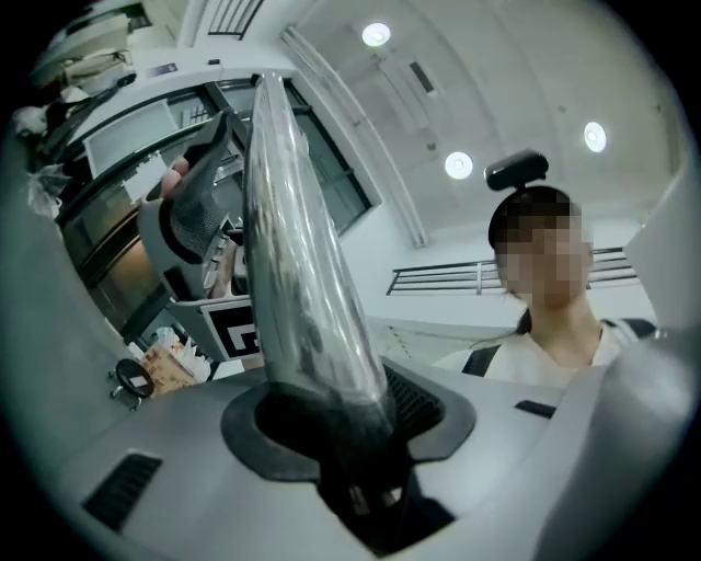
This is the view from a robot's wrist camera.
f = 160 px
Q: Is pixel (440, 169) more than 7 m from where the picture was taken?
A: no
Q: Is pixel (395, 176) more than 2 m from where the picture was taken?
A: yes
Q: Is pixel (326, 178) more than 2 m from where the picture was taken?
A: yes
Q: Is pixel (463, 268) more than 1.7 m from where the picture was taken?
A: yes
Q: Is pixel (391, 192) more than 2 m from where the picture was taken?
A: yes
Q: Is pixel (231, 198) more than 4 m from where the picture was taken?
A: no
